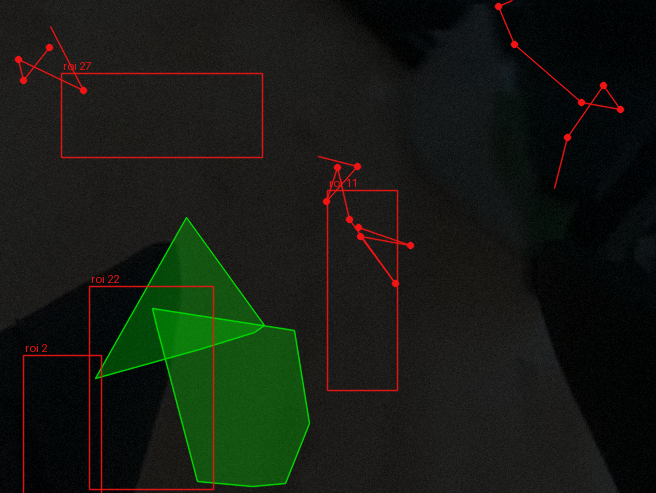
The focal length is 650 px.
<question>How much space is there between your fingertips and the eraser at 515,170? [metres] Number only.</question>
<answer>0.056</answer>
